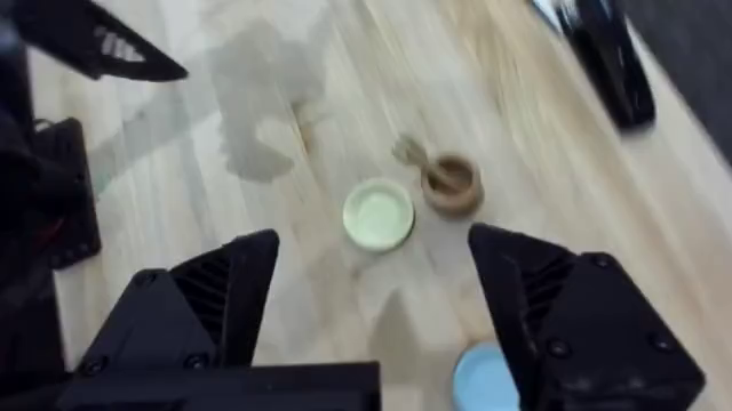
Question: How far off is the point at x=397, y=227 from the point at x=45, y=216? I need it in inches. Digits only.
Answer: 18

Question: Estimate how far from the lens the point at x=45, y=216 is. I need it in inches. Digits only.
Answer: 21

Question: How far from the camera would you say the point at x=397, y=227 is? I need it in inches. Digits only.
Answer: 18

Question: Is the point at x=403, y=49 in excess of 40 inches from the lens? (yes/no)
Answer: no

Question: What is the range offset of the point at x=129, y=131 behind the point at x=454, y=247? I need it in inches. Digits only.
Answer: 4

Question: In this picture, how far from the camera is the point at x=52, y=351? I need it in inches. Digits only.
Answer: 20

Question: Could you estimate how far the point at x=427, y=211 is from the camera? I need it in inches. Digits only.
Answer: 18

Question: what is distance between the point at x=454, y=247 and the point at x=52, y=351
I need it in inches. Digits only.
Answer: 19

